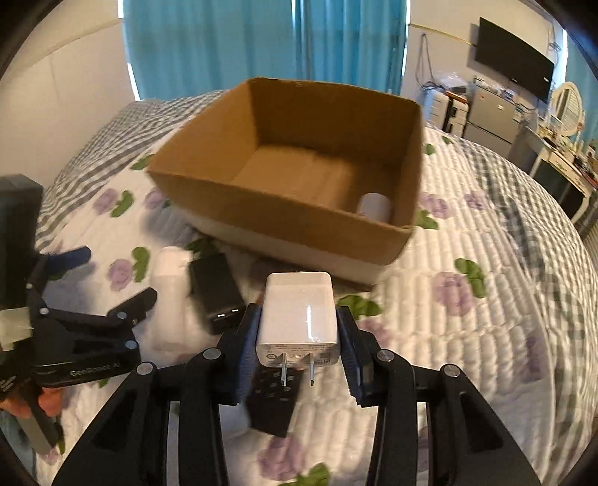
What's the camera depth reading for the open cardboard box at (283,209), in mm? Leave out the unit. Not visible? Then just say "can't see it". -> 136
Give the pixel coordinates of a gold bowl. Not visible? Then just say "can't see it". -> can't see it
